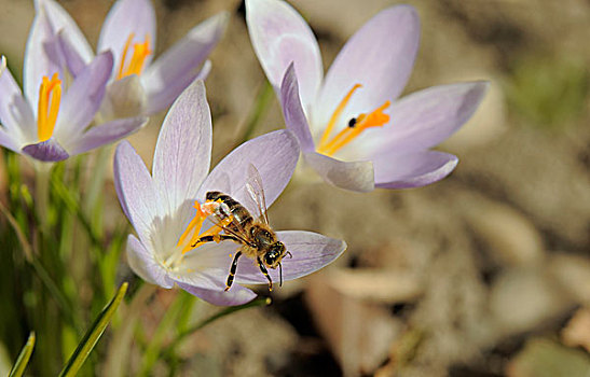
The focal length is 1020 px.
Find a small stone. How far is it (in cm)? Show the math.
Location: (525, 299)
Edges: (490, 304), (566, 295)
Span in pixels = √((566 − 490)² + (304 − 295)²) = 77 px
Real span ≈ 1.6 cm
Distance from the camera = focal length × real span / span in pixels = 1020 × 1.6 / 77 = 21.2 cm
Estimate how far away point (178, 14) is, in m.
0.27
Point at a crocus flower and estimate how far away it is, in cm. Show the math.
Location: (188, 186)
Edges: (123, 141), (289, 279)
Span in pixels = √((289 − 123)² + (279 − 141)²) = 216 px
Real span ≈ 2.8 cm
Distance from the camera = focal length × real span / span in pixels = 1020 × 2.8 / 216 = 13.2 cm
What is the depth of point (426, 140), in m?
0.15
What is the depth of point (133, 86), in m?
0.14
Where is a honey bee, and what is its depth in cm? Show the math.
Location: (246, 229)
Edges: (223, 193), (272, 289)
Span in pixels = √((272 − 223)² + (289 − 193)²) = 108 px
Real span ≈ 1.4 cm
Distance from the camera = focal length × real span / span in pixels = 1020 × 1.4 / 108 = 13.2 cm
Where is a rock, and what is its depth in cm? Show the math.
Location: (505, 232)
Edges: (467, 200), (539, 261)
Span in pixels = √((539 − 467)² + (261 − 200)²) = 94 px
Real span ≈ 2.1 cm
Distance from the camera = focal length × real span / span in pixels = 1020 × 2.1 / 94 = 22.8 cm
